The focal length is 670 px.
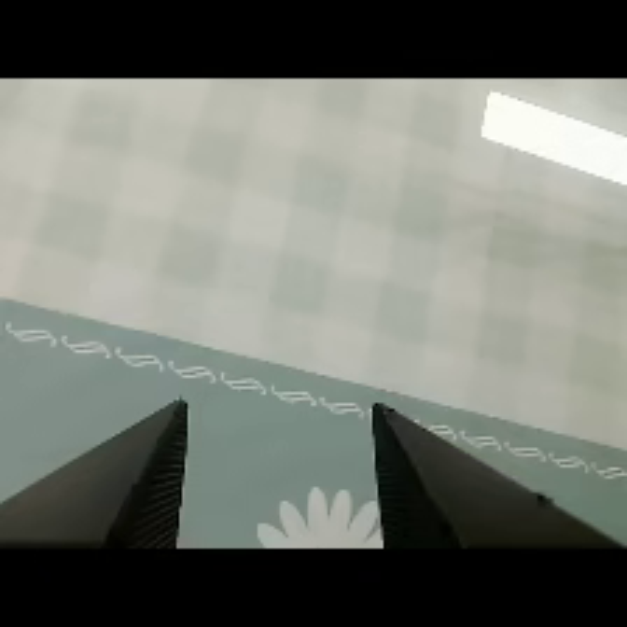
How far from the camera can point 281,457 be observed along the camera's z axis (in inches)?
17.19

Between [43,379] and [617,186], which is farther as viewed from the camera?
[617,186]

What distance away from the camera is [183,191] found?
46.3cm

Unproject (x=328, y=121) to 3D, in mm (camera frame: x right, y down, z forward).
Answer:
(27, -150, 498)

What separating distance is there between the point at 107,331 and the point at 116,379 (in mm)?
31

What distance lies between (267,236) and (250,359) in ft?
0.29

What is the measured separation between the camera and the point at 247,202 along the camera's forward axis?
47.1 cm

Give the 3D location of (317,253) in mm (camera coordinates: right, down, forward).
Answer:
(18, -50, 474)

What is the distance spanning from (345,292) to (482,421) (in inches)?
5.22

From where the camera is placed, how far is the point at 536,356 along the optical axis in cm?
49.3

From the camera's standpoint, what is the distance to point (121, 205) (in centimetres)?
45.2

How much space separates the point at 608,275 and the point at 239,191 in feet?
0.96

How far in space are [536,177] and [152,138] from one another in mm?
294

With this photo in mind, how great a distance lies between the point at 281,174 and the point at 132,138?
0.11 metres

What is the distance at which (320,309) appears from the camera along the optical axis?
0.47m

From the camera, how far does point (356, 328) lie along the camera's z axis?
18.42 inches

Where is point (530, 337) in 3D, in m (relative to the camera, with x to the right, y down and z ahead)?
(0.176, 0.009, 0.496)

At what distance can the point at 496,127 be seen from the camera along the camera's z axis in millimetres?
528

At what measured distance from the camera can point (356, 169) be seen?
0.49m
